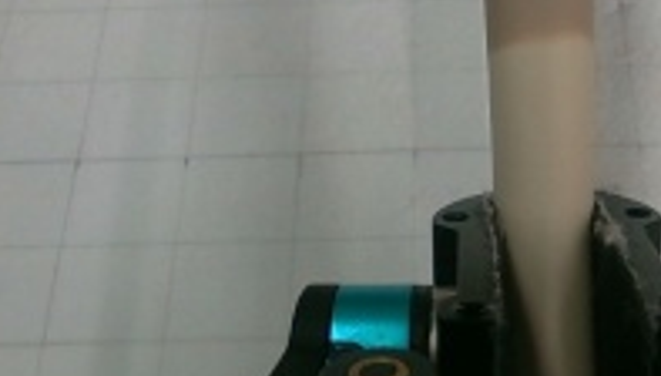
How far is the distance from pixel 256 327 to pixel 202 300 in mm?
13

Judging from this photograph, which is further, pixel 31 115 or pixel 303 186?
pixel 31 115

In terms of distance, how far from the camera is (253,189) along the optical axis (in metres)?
0.16

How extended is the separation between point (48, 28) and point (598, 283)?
0.479 ft

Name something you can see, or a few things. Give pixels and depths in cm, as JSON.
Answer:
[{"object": "shaft", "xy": [545, 166], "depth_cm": 8.7}]

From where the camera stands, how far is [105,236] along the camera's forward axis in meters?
0.16

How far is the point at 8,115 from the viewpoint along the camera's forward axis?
6.95 inches

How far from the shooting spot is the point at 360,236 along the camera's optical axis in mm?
148

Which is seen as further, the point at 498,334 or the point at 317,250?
the point at 317,250

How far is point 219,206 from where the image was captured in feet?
0.52

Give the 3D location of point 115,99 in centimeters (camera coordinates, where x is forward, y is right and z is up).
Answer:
(17.3, -4.6, 1.9)

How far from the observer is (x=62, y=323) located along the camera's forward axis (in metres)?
0.15

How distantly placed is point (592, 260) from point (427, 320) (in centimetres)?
2.7

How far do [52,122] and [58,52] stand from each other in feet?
0.06

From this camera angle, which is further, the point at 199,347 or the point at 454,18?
the point at 454,18

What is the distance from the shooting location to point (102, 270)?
0.512ft

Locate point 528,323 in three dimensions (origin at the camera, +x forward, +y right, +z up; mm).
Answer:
(90, 25, -17)

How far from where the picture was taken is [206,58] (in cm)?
17.3
